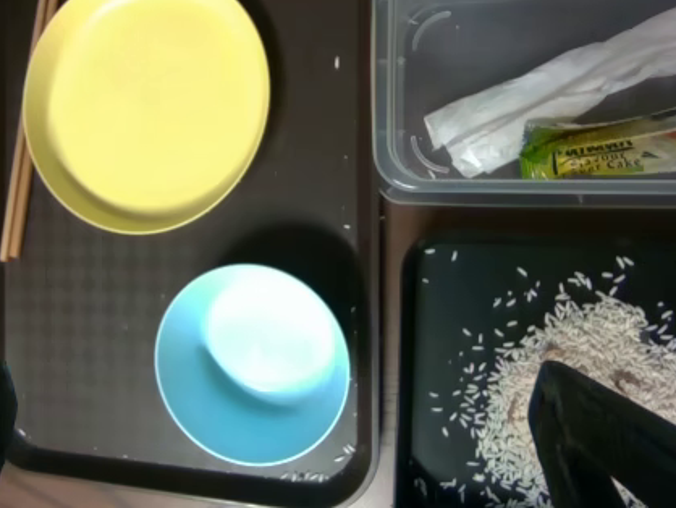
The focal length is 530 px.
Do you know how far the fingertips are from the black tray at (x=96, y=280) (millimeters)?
321 millimeters

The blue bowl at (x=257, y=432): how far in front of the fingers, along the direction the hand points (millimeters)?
173 millimeters

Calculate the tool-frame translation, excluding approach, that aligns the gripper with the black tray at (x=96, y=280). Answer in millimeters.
left 128 millimeters; down 135 millimeters

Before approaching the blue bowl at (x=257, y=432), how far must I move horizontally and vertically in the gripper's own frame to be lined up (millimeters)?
left 6 millimeters; down 193 millimeters

